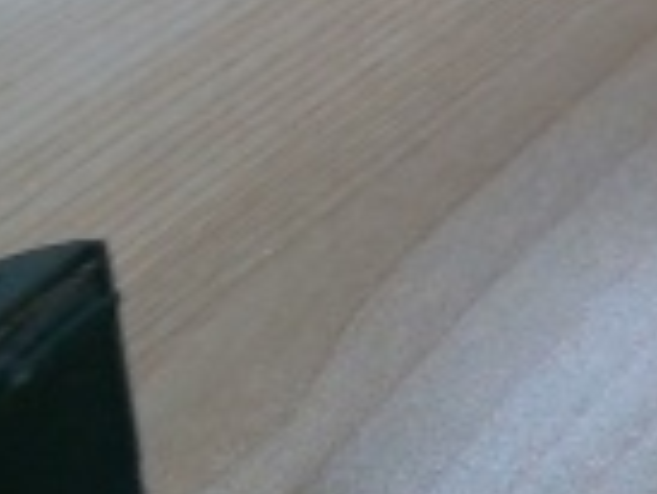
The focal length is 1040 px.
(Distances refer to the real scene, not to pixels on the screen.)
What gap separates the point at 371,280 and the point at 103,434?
53 mm

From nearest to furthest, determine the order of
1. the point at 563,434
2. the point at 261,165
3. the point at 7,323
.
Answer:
the point at 7,323 < the point at 563,434 < the point at 261,165

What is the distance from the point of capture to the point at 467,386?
12.1 cm

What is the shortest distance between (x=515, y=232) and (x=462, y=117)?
0.020 m

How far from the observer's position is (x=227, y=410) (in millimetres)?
127

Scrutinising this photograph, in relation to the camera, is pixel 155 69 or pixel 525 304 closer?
pixel 525 304

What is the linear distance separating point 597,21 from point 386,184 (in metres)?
0.038

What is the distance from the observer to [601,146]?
13.3 cm

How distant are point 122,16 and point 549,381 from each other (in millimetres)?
87

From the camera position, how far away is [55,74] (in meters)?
0.162

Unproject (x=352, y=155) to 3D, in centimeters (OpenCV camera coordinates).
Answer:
(0.4, -1.2, 14.2)

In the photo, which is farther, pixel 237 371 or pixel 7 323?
pixel 237 371

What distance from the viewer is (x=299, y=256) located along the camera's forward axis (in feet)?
0.445

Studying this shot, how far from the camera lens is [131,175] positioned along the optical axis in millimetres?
149

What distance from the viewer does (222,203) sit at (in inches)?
5.62

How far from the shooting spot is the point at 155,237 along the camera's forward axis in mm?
143

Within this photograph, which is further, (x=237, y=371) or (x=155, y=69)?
(x=155, y=69)

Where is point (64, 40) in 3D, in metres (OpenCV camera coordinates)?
(-0.037, -0.030, 0.165)

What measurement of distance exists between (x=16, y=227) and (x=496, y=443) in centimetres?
7.1

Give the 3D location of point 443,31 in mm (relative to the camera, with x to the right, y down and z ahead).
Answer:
(17, -31, 149)

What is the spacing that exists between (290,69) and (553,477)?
0.231ft

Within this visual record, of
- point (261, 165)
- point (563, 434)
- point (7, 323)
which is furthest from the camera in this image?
point (261, 165)

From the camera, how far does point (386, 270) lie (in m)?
0.131
